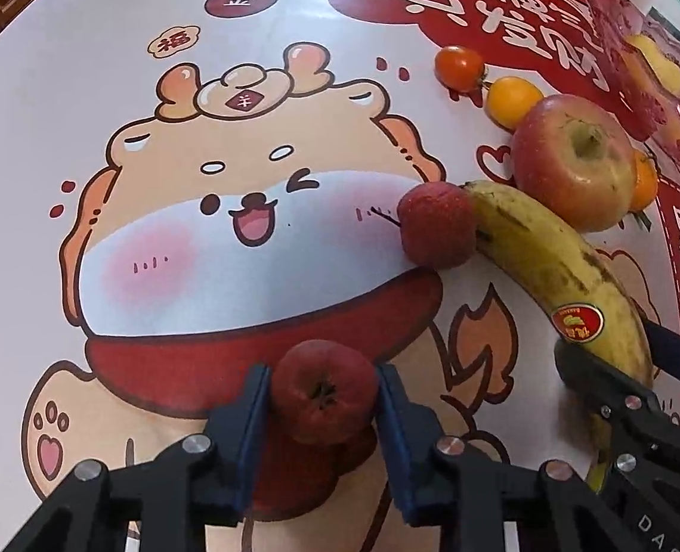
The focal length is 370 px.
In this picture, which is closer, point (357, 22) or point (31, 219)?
point (31, 219)

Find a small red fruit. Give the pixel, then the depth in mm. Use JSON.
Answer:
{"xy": [325, 395], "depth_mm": 100}

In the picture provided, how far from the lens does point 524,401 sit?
133mm

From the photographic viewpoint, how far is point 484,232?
0.452 ft

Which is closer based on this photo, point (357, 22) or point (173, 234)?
point (173, 234)

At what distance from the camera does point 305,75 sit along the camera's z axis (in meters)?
0.179

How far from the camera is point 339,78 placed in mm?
181

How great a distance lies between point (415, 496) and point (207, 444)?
1.92 inches

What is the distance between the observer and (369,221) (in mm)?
151

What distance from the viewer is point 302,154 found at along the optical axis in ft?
0.524

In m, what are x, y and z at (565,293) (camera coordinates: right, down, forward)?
(0.088, 0.006, 0.124)

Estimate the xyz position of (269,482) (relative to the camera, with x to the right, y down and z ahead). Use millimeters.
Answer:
(-24, 73, 113)

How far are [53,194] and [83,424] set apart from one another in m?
0.115

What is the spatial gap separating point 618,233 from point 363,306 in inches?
6.50

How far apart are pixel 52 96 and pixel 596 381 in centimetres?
33.2

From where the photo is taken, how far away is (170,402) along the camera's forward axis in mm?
118

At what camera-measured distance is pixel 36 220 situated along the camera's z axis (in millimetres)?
135

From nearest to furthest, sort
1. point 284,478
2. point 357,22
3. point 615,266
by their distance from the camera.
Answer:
point 284,478 < point 615,266 < point 357,22
